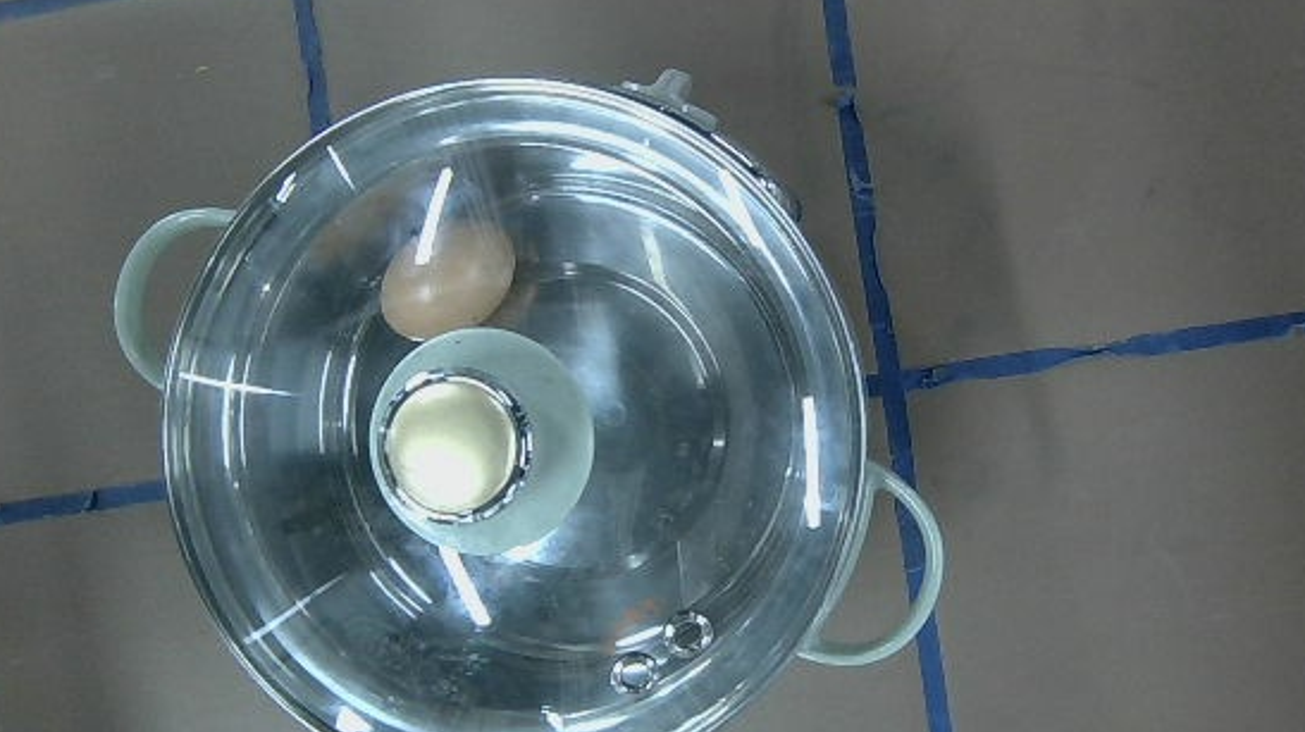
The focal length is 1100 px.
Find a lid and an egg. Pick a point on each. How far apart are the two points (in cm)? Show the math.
Lid: at (516, 418), depth ≈ 30.9 cm
Egg: at (447, 282), depth ≈ 42.9 cm
Difference across the image ≈ 7.1 cm
Depth difference = 42.9 - 30.9 = 12.0 cm
Distance = √(difference across the image² + depth difference²) = √(7.1² + 12.0²) = 13.9 cm
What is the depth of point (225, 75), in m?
0.514
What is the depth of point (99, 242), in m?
0.520
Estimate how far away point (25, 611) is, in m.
0.525
